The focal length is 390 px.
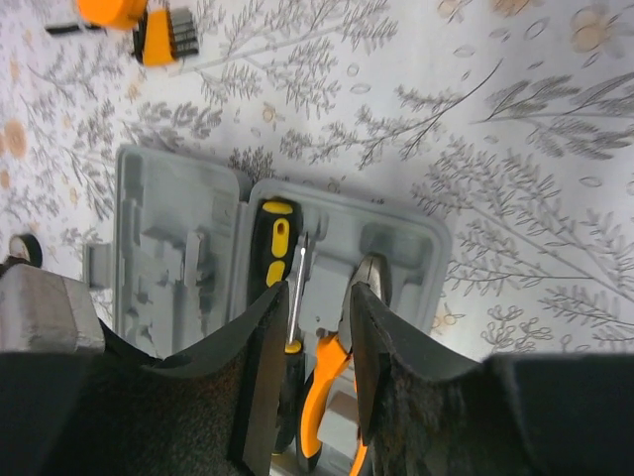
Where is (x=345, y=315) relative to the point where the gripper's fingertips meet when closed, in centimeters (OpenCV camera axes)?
(1.5, 2.3, 6.9)

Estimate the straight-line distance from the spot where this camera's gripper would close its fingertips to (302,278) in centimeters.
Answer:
7.9

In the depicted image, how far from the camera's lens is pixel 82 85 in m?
0.33

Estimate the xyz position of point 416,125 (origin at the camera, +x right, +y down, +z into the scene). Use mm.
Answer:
(50, -61, 203)

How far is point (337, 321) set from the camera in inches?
8.77

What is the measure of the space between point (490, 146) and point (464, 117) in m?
0.02

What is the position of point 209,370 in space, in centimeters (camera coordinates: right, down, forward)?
(-1.9, 2.2, 6.7)

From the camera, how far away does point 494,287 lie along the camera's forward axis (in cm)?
19.8

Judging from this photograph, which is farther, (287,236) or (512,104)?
(287,236)

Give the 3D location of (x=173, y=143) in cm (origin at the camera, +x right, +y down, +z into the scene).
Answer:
(-10.9, -7.4, 28.8)

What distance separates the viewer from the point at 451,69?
7.49 inches

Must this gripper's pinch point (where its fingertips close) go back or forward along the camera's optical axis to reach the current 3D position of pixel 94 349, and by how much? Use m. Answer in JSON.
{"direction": "back", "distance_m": 0.028}

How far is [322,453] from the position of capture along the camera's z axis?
267 millimetres

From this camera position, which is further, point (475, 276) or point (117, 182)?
point (117, 182)

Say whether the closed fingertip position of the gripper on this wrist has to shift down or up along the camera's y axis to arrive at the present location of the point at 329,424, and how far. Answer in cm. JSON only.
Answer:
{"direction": "down", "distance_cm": 9.4}

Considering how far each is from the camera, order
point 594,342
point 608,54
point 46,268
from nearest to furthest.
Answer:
1. point 608,54
2. point 594,342
3. point 46,268

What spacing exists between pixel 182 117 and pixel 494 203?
218mm

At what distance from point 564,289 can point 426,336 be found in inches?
5.08

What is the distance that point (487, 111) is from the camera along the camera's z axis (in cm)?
18.6

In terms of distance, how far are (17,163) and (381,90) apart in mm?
398

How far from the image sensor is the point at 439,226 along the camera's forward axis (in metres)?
0.19

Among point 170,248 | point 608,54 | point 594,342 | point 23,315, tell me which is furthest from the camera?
point 170,248

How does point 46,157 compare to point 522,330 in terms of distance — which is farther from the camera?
point 46,157

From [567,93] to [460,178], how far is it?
5.8cm

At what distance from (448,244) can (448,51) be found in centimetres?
9.5

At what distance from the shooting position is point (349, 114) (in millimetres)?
220

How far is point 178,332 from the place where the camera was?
0.30m
